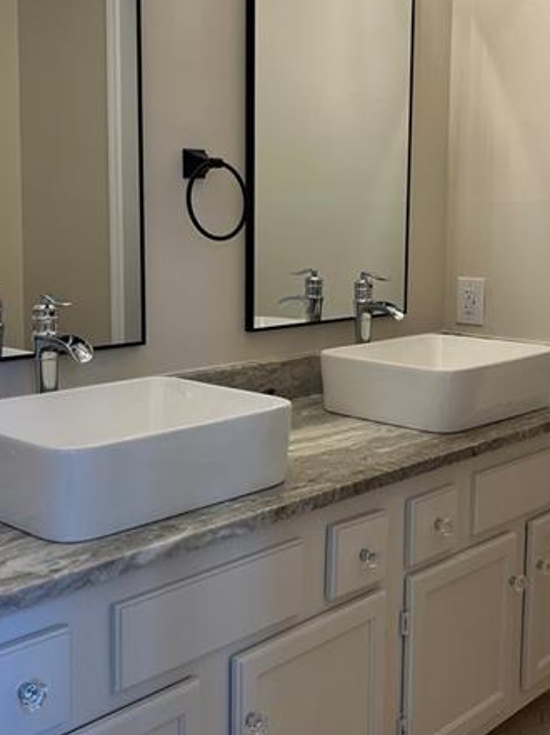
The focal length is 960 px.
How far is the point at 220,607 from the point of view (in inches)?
56.5

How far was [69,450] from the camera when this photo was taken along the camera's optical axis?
1255 millimetres

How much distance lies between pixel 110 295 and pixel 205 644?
73cm

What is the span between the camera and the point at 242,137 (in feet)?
6.87

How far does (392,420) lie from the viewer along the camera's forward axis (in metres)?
2.01

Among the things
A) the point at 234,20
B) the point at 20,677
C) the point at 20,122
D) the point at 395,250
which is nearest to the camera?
the point at 20,677

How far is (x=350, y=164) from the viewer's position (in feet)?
7.81

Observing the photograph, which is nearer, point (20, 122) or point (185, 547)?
point (185, 547)

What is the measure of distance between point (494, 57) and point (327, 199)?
670mm

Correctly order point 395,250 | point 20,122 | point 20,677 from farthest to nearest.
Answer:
point 395,250 → point 20,122 → point 20,677

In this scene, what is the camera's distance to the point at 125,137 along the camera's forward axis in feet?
6.05

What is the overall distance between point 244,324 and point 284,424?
0.64 m

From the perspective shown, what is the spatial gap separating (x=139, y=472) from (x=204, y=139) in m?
0.92

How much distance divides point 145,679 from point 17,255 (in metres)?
0.79

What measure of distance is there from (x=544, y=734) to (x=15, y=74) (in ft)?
6.27

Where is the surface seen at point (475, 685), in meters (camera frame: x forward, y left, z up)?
(2.05, -0.42, -0.66)

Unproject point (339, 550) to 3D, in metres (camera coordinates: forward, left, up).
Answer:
(1.63, -0.11, -0.31)

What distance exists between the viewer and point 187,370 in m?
2.03

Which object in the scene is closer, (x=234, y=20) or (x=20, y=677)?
(x=20, y=677)

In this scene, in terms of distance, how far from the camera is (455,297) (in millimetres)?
2717

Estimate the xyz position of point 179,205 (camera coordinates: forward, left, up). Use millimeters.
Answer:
(1977, 198, 335)

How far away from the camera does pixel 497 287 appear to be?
8.63 ft
